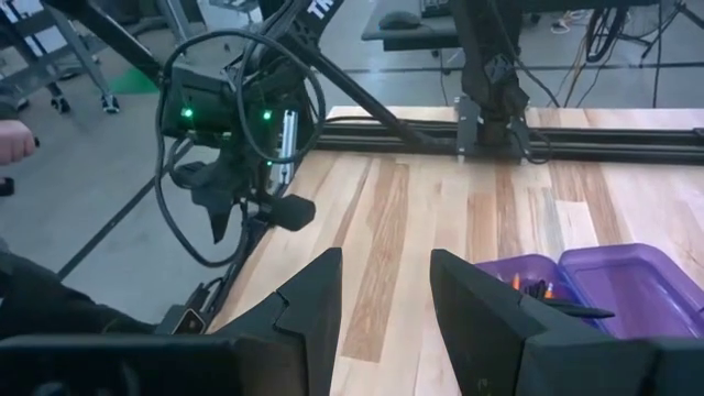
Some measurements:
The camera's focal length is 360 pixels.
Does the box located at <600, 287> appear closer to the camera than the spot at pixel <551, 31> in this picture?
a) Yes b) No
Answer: a
